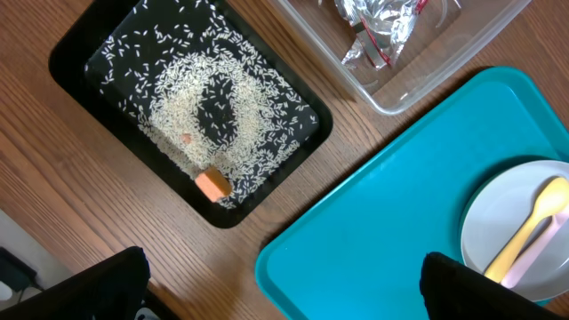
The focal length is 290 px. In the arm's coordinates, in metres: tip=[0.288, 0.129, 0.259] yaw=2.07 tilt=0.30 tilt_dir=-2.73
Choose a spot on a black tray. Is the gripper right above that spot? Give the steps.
Black tray: pixel (103, 16)
Where the gripper would land: (279, 155)
Gap right in the image ~ -0.189 m
Gap up in the image ~ 0.152 m
Image right, in the arm's axes = (cos(yaw), sin(yaw)) = (cos(2.07), sin(2.07)) = (-0.479, 0.878)
Image up, in the arm's axes = (-sin(yaw), cos(yaw)) = (-0.878, -0.479)
Move = gap right * image right + gap up * image up = -0.189 * (-0.479, 0.878) + 0.152 * (-0.878, -0.479) = (-0.043, -0.239) m
Target = tip + move = (0.288, 0.129) + (-0.043, -0.239) = (0.245, -0.110) m
Distance to move = sqrt((-0.043)**2 + (-0.239)**2) = 0.243 m
Lined up (within 0.02 m)? 0.243 >= 0.02, so no
